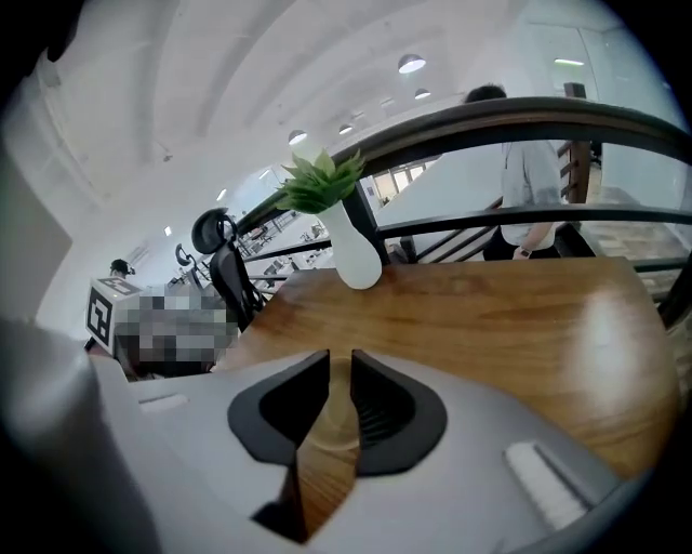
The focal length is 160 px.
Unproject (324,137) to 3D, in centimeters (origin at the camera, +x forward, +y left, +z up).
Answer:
(490.6, 59.8, 472.0)

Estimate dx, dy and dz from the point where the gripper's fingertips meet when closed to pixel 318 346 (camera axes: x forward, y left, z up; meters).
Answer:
(0.218, 0.042, -0.108)

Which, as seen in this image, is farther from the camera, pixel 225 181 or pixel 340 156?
pixel 225 181

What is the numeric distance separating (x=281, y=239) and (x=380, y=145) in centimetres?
511.4

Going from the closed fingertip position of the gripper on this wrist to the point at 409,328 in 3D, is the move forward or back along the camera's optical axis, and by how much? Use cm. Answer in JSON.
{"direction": "forward", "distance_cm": 16.1}

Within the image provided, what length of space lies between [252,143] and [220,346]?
5626 millimetres

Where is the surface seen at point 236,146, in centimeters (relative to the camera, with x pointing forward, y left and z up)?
(336.8, 286.8, 336.7)

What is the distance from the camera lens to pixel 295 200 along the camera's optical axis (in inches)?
10.53

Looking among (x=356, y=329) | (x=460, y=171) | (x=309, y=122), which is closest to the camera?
(x=356, y=329)

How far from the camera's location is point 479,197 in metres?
1.290

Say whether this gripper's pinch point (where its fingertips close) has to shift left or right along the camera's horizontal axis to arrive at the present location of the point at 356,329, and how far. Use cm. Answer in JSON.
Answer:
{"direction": "right", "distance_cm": 3.6}

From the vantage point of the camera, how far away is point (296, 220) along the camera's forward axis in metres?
5.448

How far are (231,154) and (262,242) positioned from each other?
272.6 centimetres

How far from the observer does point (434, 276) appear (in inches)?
12.71

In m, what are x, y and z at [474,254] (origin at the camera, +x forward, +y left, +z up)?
(1.610, -1.546, 0.182)

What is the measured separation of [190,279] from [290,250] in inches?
40.06

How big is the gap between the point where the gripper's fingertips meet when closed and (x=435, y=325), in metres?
0.220

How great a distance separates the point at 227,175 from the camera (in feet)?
11.981

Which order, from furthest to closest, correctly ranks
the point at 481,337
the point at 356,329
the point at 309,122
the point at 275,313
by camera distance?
the point at 309,122 → the point at 275,313 → the point at 356,329 → the point at 481,337

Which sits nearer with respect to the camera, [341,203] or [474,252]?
[341,203]

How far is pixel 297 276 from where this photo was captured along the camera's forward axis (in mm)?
618

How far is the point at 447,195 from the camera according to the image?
1475mm

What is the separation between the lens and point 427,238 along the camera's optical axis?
190.6 cm

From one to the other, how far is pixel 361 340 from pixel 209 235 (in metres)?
0.704

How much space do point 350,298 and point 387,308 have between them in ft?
0.336

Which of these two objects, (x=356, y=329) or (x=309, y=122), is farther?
(x=309, y=122)

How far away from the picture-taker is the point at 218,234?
2.057 ft
